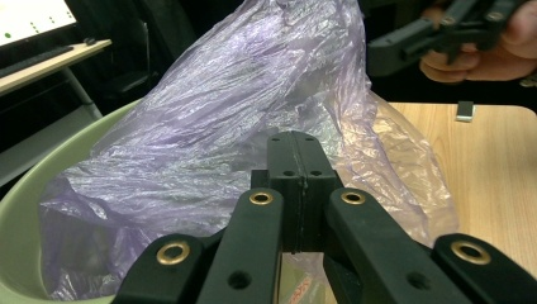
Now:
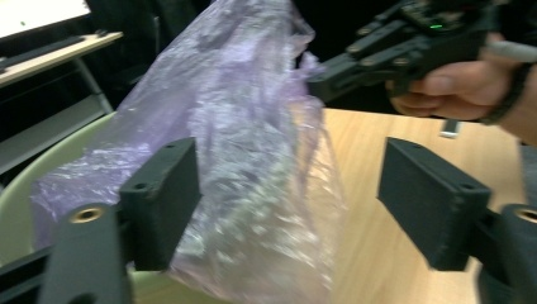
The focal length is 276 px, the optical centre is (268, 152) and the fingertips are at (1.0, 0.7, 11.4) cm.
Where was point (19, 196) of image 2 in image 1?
[18, 209]
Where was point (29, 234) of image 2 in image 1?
[37, 255]
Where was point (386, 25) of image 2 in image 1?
out of view
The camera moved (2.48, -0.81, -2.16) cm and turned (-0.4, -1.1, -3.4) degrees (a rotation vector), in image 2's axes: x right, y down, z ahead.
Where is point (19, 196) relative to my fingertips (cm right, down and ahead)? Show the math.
In image 1: (18, 209)
Lens distortion: small
With the camera's turn undone = (18, 209) rotated by (0.4, 1.1, 3.4) degrees = (25, 192)
Shift in x = 25 − 19 = 6 px, too small to triangulate
Depth ≈ 20.1 cm
Right of the camera ≈ -18.3 cm
Down from the camera ≈ 3.3 cm
Offset = (right, down, depth) − fingertips = (-18.3, 3.3, 20.1) − (1.0, 0.7, 11.4) = (-19.3, 2.6, 8.7) cm
Between the fingers? no
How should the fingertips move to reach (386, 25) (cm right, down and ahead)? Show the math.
In image 1: out of view, so can't triangulate
Depth ≈ 21.9 cm
Right of the camera = (x − centre x) × depth / focal length = (386 − 268) × 21.9 / 276 = 9.4 cm
Down from the camera = (y − centre y) × depth / focal length = (25 − 152) × 21.9 / 276 = -10.1 cm
Offset = (right, down, depth) − fingertips = (9.4, -10.1, 21.9) − (1.0, 0.7, 11.4) = (8.4, -10.8, 10.5) cm
Between the fingers? no
